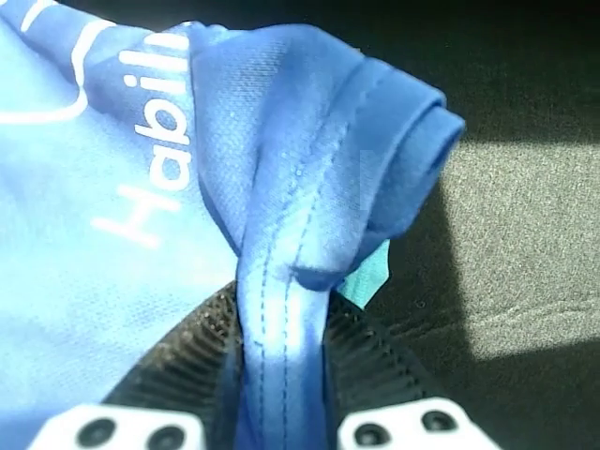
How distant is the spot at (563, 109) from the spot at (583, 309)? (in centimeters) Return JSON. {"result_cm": 13.3}
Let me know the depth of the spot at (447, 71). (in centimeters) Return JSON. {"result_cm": 26.8}
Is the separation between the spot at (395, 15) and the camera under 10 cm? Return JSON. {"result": false}
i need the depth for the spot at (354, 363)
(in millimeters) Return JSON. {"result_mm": 96}
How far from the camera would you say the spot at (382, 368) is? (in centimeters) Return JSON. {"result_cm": 9.4}
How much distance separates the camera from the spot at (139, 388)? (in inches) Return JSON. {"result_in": 3.4}
